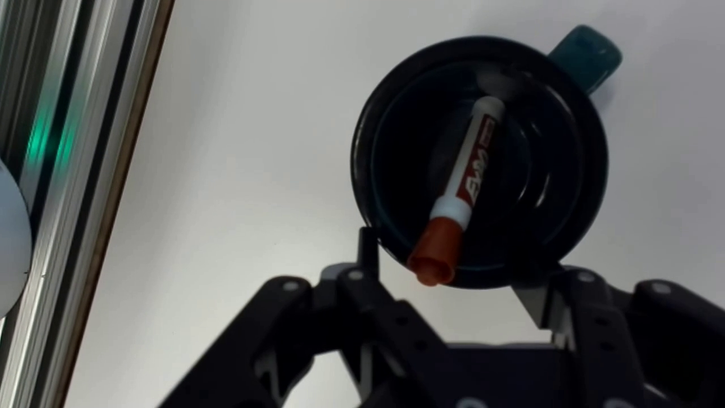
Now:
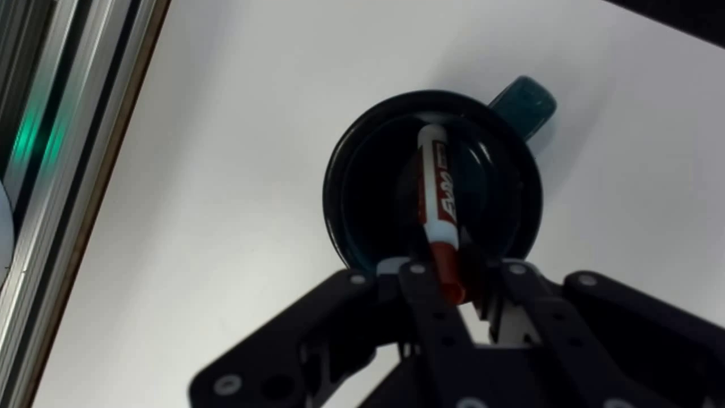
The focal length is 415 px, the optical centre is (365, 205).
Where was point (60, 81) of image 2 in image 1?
[69, 76]
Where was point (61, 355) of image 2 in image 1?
[86, 364]
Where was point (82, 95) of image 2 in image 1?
[92, 89]
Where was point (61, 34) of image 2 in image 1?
[68, 28]
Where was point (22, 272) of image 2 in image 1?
[41, 276]
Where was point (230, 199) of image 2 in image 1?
[248, 189]
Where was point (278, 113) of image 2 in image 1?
[292, 95]
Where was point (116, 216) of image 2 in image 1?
[134, 216]
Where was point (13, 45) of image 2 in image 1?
[25, 47]
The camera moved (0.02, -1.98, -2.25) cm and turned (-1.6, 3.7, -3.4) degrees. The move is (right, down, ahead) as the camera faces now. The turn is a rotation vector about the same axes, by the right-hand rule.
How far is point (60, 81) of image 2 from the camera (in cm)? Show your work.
Match in image 1: (69, 76)
Lens distortion: small
Corrected for the turn = (69, 76) rotated by (1.6, -3.7, 3.4) degrees = (32, 37)
Shift in y = 37 - 81 = -44 px
Pixels from centre = 37 - 205 = -168 px
Depth = (focal length * move down - pixels from centre * move ahead) / shift = (415 * (-1.98) - (-168) * (-2.25)) / (-44) = (-821.7 - 378) / (-44) = -1199.7 / (-44) = 27.3 cm
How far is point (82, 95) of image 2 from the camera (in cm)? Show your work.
Match in image 1: (92, 89)
Lens distortion: small
Corrected for the turn = (92, 89) rotated by (1.6, -3.7, 3.4) degrees = (57, 53)
Shift in y = 53 - 95 = -42 px
Pixels from centre = 53 - 205 = -152 px
Depth = (focal length * move down - pixels from centre * move ahead) / shift = (415 * (-1.98) - (-152) * (-2.25)) / (-42) = (-821.7 - 342) / (-42) = -1163.7 / (-42) = 27.7 cm
